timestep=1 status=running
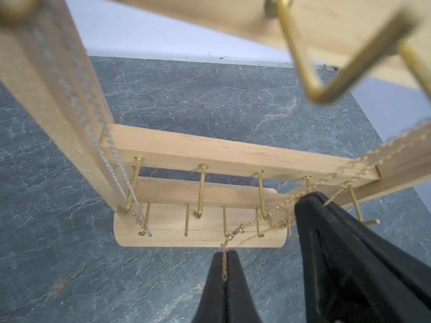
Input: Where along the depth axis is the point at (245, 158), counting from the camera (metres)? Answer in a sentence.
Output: The estimated depth of the point at (245, 158) from the camera is 0.119 m.
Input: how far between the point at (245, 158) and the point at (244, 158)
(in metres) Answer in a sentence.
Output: The straight-line distance between the point at (245, 158) and the point at (244, 158) is 0.001 m.
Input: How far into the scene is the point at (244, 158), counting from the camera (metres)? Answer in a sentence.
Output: The z-distance from the camera to the point at (244, 158) is 0.119 m.
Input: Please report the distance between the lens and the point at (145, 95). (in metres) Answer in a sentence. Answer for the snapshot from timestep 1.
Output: The distance between the lens and the point at (145, 95) is 0.350 m.
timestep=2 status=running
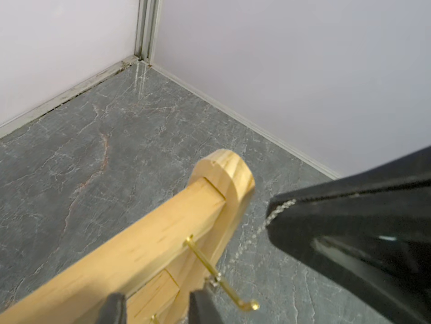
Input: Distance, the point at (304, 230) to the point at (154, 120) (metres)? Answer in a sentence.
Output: The Euclidean distance from the point at (304, 230) to the point at (154, 120) measures 0.477 m.
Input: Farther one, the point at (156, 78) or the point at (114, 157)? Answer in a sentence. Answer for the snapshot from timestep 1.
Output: Ranking the point at (156, 78) and the point at (114, 157) by depth, the farther comes out as the point at (156, 78).
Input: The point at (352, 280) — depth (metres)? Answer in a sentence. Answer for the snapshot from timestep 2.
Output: From the lens, the point at (352, 280) is about 0.117 m away.
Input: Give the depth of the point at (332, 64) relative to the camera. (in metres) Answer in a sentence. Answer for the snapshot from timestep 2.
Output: Seen from the camera, the point at (332, 64) lies at a depth of 0.554 m.
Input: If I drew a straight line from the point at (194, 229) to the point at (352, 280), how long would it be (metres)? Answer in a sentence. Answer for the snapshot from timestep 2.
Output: The distance from the point at (194, 229) to the point at (352, 280) is 0.056 m.
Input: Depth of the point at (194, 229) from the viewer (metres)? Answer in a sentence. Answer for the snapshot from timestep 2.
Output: Measured from the camera, the point at (194, 229) is 0.130 m away.
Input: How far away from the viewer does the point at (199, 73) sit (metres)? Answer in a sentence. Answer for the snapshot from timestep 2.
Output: The camera's distance to the point at (199, 73) comes out to 0.675 m.
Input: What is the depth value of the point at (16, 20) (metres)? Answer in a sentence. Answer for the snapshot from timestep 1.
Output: The point at (16, 20) has a depth from the camera of 0.048 m.
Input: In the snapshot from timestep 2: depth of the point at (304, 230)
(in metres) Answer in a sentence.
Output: In camera coordinates, the point at (304, 230) has a depth of 0.114 m.
